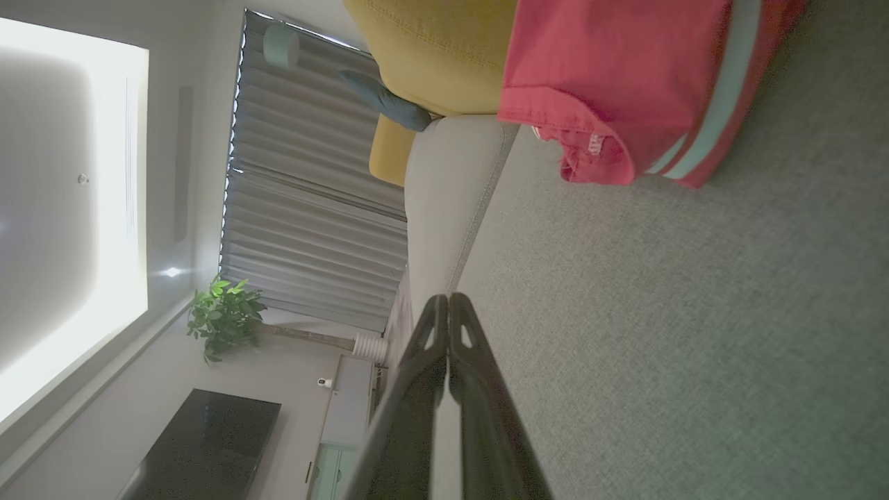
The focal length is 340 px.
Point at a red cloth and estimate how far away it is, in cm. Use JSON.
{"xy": [612, 73], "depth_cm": 13.5}
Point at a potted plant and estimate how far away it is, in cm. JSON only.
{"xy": [226, 323], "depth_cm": 330.5}
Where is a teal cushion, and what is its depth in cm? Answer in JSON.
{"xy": [399, 110], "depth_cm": 172.8}
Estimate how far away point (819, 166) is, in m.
0.111
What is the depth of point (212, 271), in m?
3.961
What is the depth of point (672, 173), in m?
0.141
